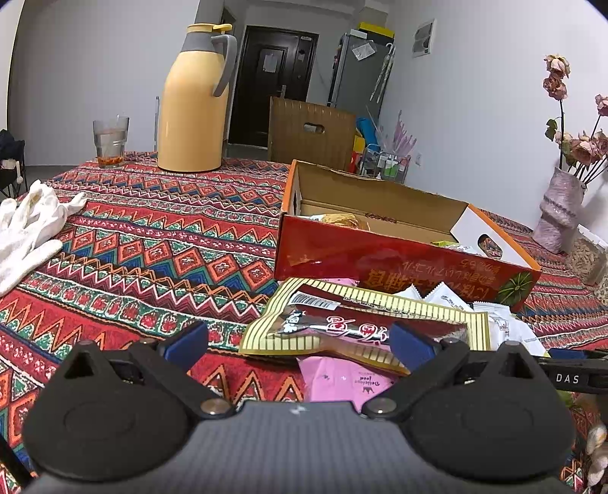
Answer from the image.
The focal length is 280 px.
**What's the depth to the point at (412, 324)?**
About 18.3 cm from the camera.

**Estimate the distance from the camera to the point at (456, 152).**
That's 135.8 cm.

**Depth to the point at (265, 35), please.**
Its depth is about 357.8 cm.

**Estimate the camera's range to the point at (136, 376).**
The point at (136, 376) sits about 7.9 cm away.

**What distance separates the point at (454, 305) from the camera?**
Its depth is about 23.6 cm.

